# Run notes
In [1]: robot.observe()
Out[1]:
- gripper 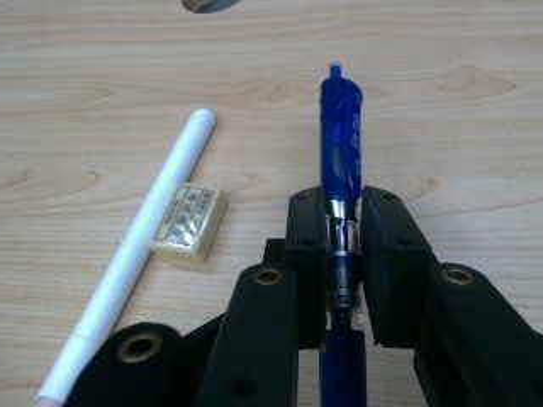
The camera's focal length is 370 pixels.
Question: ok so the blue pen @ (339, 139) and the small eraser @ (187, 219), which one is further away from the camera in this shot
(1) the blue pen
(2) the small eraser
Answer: (2) the small eraser

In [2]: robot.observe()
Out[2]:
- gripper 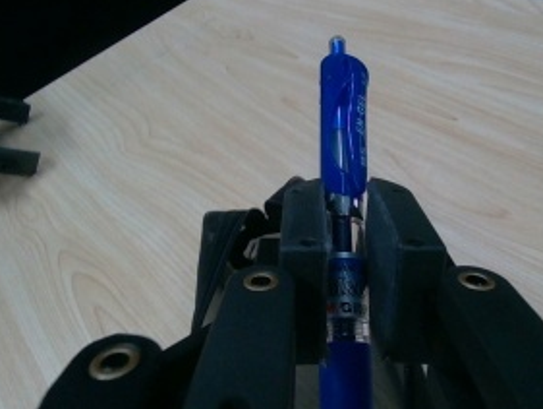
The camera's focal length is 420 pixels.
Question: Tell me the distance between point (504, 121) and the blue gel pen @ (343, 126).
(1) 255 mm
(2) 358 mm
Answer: (1) 255 mm

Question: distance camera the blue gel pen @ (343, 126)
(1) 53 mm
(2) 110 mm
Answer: (2) 110 mm

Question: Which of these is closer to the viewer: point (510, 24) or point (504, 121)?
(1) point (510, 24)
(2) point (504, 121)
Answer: (2) point (504, 121)

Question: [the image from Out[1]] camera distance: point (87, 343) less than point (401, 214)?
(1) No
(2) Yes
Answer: (1) No

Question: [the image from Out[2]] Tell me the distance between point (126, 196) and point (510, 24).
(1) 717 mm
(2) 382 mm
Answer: (2) 382 mm

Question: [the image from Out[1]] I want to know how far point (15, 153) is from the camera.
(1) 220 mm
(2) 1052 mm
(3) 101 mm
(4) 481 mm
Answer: (1) 220 mm

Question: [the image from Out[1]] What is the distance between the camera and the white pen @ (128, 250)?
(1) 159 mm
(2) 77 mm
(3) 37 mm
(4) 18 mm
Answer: (1) 159 mm

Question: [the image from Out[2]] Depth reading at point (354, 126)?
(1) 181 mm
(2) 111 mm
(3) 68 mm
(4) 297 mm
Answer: (2) 111 mm

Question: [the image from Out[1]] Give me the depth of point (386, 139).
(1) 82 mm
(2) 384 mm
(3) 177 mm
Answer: (3) 177 mm

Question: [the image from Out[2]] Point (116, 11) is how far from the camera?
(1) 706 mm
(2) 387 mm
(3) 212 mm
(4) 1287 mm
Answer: (1) 706 mm

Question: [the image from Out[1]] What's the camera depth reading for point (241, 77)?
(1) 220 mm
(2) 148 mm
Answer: (1) 220 mm

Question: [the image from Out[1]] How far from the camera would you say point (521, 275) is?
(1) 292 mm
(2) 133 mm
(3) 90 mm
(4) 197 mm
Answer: (2) 133 mm

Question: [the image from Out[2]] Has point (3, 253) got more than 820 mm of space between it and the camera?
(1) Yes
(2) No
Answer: (2) No

